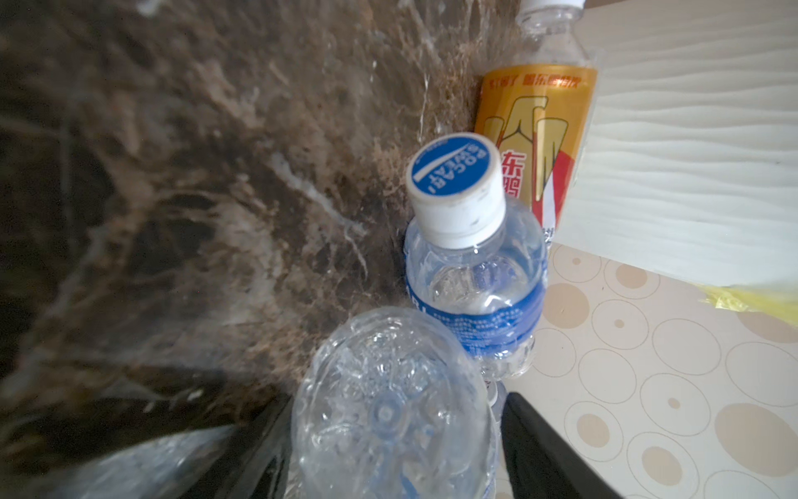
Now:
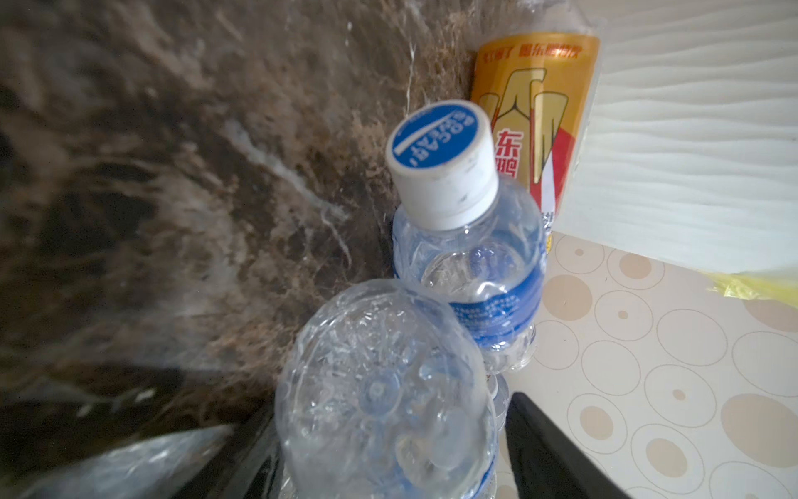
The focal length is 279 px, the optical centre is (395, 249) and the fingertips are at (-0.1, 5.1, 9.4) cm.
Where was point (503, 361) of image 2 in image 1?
[505, 368]
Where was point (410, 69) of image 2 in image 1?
[424, 97]
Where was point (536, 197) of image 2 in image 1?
[538, 214]
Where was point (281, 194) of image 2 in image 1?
[312, 215]
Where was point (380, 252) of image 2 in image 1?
[392, 264]
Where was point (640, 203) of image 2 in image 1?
[635, 218]
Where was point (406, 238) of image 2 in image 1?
[416, 250]
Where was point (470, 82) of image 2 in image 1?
[476, 104]
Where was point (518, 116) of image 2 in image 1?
[522, 138]
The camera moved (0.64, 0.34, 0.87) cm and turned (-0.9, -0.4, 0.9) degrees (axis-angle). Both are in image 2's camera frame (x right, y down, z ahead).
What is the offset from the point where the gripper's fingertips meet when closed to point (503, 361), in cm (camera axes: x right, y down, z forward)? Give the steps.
Same point in image 1: (505, 368)
Lens distortion: small
Without the rotation = (505, 368) rotated by (0.9, 0.4, -0.9) degrees = (508, 361)
Parallax in x = 508 − 503 = 5 px, too small to triangulate
Estimated depth ≈ 15.7 cm
Right of the camera ≈ 6.1 cm
Down from the camera ≈ 5.9 cm
Offset = (right, down, depth) − fingertips = (6.1, 5.9, 15.7) − (-0.1, 5.1, 9.4) = (6.2, 0.8, 6.3) cm
Between the fingers? no
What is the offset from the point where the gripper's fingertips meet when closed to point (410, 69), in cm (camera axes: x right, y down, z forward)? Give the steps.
Same point in image 1: (424, 97)
Lens distortion: small
Without the rotation = (424, 97) rotated by (0.9, 0.4, -0.9) degrees = (424, 91)
Parallax in y = 91 − 69 = 22 px
Pixels from centre = 91 − 249 = -158 px
Depth = (focal length × move down − pixels from centre × move ahead) / parallax = (279 × 0.34 − (-158) × 0.87) / 22 = (94.86 − (-137.46)) / 22 = 232.32 / 22 = 10.6 cm
Right of the camera ≈ 0.6 cm
Down from the camera ≈ -6.4 cm
Offset = (right, down, depth) − fingertips = (0.6, -6.4, 10.6) − (-0.1, 5.1, 9.4) = (0.7, -11.5, 1.2) cm
Between the fingers? no
